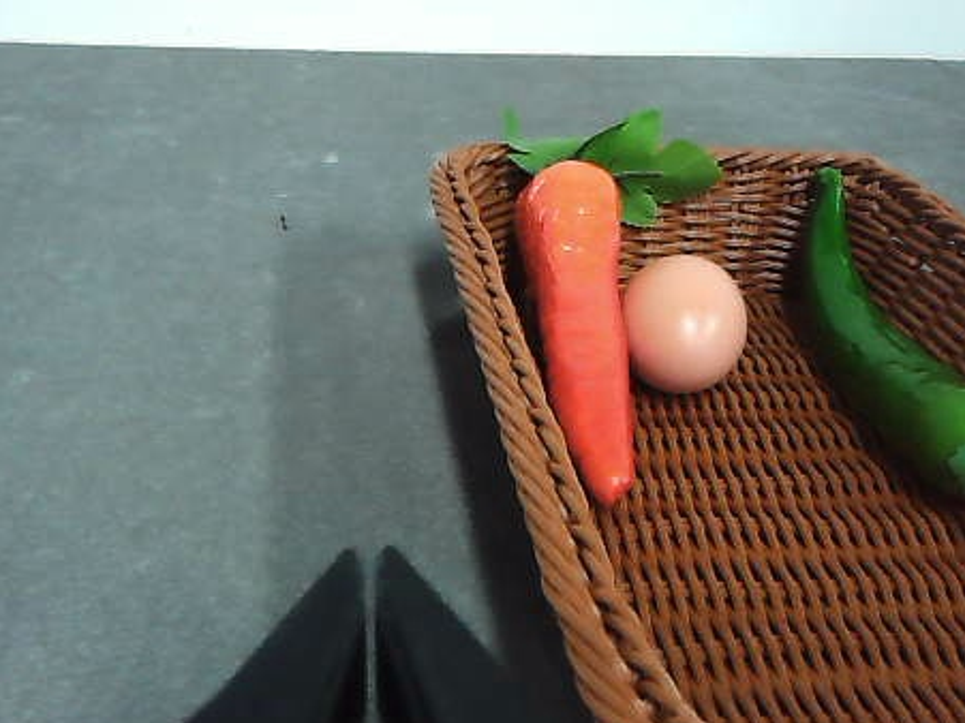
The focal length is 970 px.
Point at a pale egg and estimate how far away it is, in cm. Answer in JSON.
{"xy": [681, 319], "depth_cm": 32.7}
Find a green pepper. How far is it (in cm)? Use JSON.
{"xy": [901, 373], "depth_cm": 31.6}
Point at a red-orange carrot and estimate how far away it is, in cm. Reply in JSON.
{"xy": [580, 319], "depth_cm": 32.2}
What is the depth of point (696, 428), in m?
0.330
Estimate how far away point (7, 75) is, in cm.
63.5
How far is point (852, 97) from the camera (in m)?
0.674
